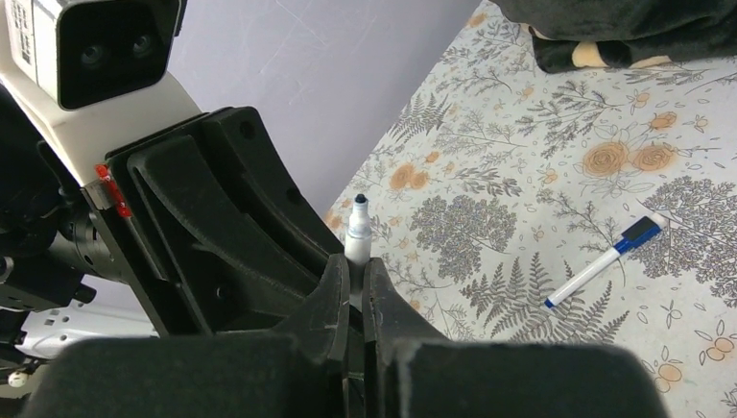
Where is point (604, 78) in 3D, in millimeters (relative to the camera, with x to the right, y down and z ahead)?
(251, -139, 446)

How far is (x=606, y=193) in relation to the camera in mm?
380

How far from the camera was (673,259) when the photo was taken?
1.033ft

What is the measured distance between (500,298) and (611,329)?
0.331ft

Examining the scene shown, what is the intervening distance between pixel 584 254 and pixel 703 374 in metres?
0.120

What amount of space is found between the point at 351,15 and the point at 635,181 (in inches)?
19.43

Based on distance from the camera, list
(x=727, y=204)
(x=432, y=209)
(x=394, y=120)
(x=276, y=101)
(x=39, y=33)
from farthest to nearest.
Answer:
1. (x=394, y=120)
2. (x=276, y=101)
3. (x=432, y=209)
4. (x=727, y=204)
5. (x=39, y=33)

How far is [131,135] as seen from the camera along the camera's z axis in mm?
151

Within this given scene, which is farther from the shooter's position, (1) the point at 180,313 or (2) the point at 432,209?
(2) the point at 432,209

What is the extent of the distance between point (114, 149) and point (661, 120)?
1.404 ft

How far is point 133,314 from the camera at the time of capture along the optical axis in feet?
1.381

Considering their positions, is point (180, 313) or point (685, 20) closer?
point (180, 313)

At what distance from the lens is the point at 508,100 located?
0.536 metres

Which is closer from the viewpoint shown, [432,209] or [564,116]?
[564,116]

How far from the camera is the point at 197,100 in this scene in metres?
0.616

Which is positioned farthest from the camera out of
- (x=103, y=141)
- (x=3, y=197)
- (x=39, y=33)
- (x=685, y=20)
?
(x=685, y=20)

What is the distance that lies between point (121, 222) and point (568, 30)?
457mm

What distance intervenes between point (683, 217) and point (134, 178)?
1.229 feet

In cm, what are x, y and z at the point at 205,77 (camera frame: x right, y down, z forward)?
(-24.1, -19.5, 61.1)

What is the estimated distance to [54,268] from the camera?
224 mm

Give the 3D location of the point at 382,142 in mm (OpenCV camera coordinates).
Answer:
(23, -111, 702)

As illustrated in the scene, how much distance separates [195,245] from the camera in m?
0.152

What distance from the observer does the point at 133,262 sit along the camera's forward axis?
15.0 centimetres
